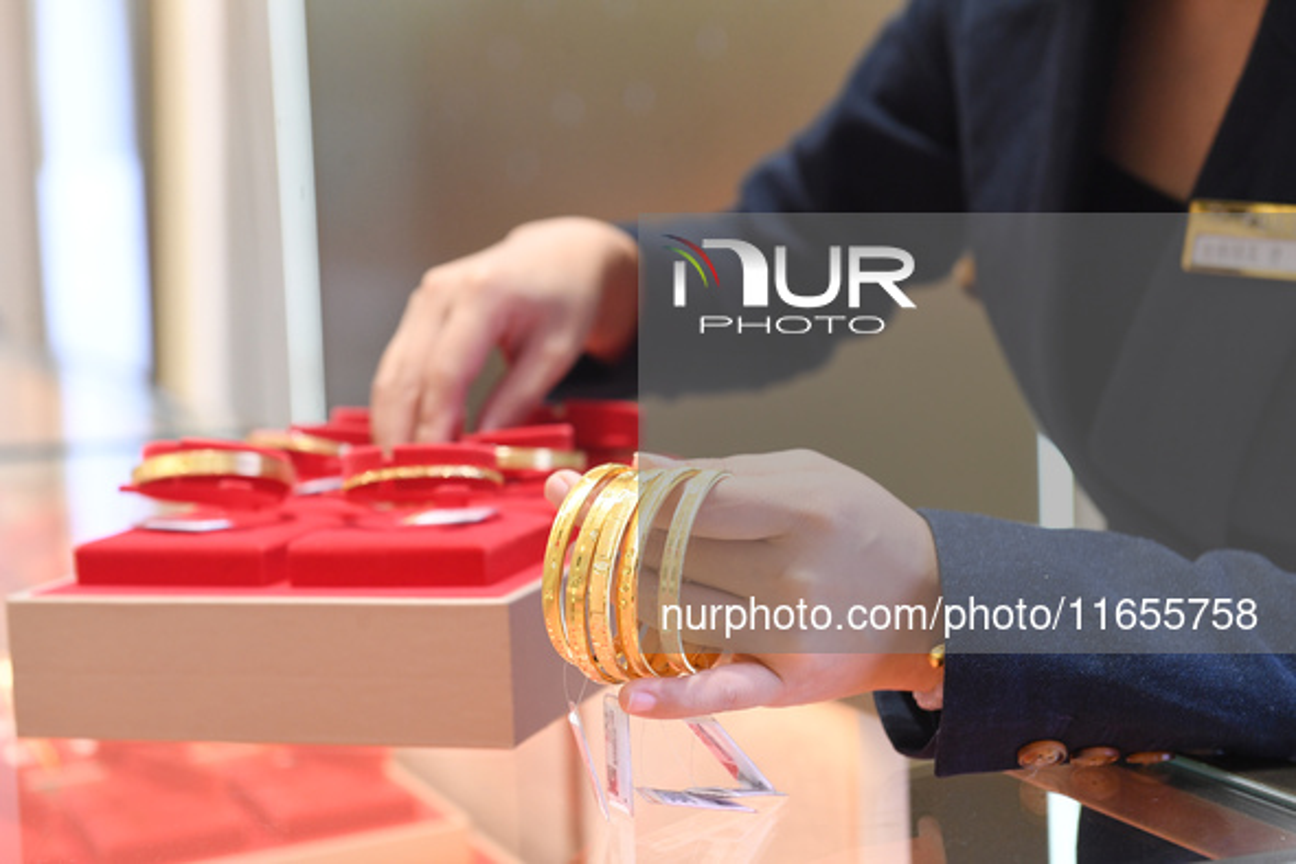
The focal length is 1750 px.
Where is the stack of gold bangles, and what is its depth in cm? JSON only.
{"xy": [615, 573], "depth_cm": 54.1}
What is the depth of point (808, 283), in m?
0.54
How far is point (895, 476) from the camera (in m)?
0.53
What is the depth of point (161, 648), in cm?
70.1
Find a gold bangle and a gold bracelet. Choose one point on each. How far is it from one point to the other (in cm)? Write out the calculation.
Gold bangle: pixel (595, 577), depth ≈ 54.2 cm
Gold bracelet: pixel (630, 562), depth ≈ 54.0 cm
Gap in the image plane ≈ 1.2 cm
Depth gap = 54.2 - 54.0 = 0.2 cm
Distance = √(gap in the image plane² + depth gap²) = √(1.2² + 0.2²) = 1.2 cm
